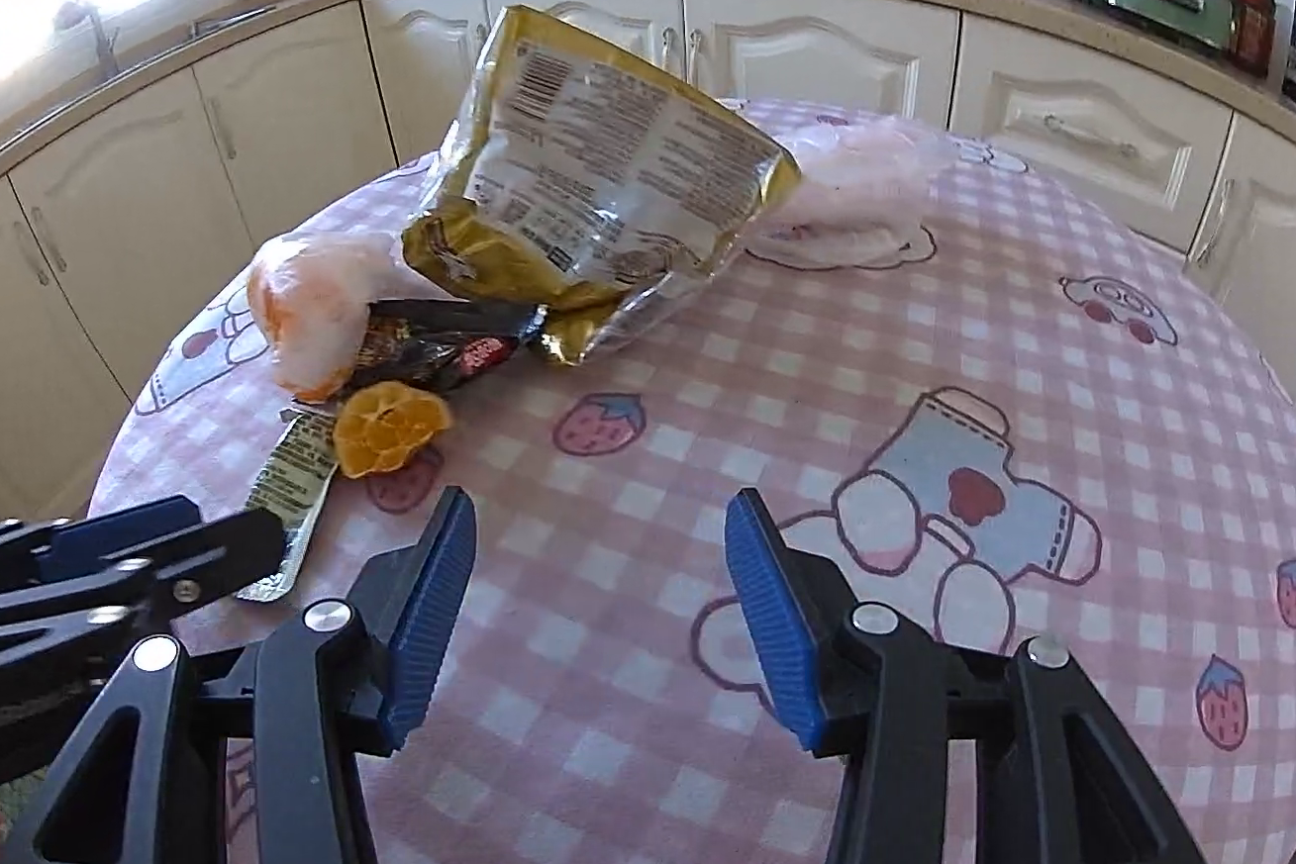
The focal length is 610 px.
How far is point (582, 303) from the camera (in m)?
0.220
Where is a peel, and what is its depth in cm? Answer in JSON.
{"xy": [387, 432], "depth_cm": 18.8}
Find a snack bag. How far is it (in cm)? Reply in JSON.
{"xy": [600, 200], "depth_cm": 20.9}
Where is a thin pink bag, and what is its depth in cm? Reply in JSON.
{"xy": [857, 180], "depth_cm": 23.9}
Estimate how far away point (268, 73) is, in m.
1.050
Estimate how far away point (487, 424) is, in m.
0.203
